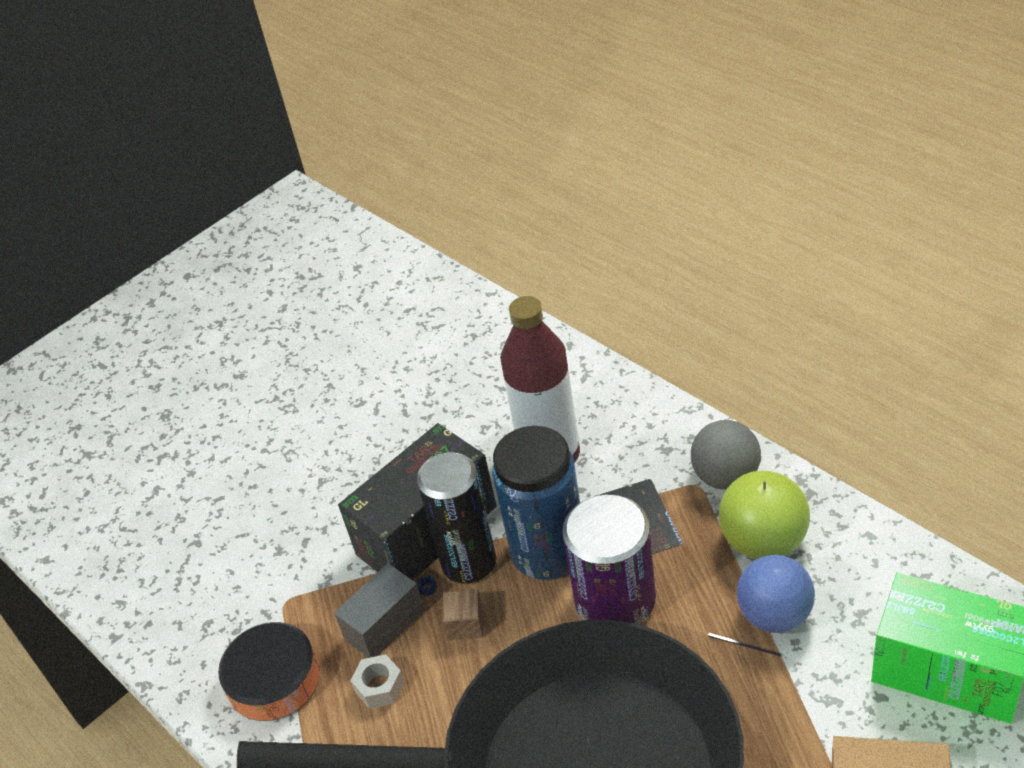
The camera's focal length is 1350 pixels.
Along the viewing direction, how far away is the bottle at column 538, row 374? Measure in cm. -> I'd estimate 123.6 cm.
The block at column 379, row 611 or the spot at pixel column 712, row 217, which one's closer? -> The block at column 379, row 611 is closest.
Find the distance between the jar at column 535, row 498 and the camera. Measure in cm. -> It's roughly 115.7 cm from the lens.
